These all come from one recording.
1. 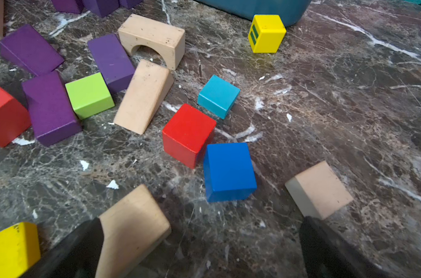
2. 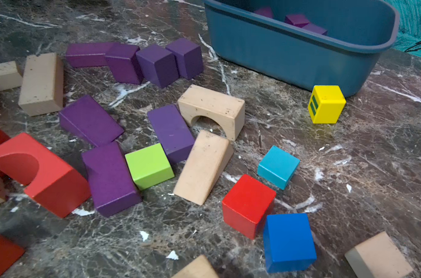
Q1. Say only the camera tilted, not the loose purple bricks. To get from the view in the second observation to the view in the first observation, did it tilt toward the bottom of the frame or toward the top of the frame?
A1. Toward the bottom of the frame

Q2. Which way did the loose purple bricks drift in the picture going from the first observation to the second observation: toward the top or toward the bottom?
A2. Toward the bottom

